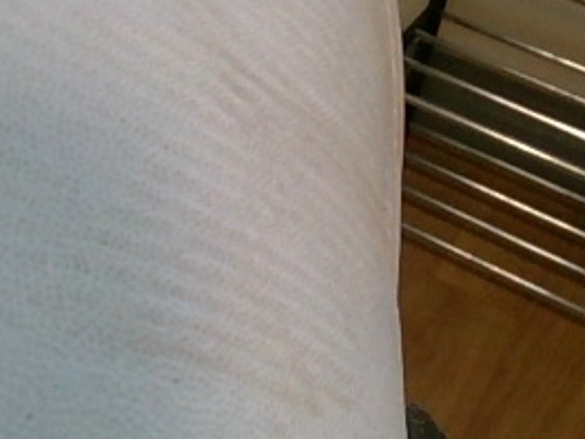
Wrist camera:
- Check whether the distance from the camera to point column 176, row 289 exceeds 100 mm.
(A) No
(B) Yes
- (A) No
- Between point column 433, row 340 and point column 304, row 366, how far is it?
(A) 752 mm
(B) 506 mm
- (A) 752 mm
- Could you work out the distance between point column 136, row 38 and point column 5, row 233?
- 18 mm.
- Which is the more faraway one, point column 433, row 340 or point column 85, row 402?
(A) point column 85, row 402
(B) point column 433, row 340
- (B) point column 433, row 340
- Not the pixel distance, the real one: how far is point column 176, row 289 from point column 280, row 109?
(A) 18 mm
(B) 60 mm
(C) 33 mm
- (A) 18 mm
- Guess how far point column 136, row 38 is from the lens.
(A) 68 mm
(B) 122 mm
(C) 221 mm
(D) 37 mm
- (A) 68 mm
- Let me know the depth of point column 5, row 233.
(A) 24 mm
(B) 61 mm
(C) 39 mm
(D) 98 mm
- (B) 61 mm
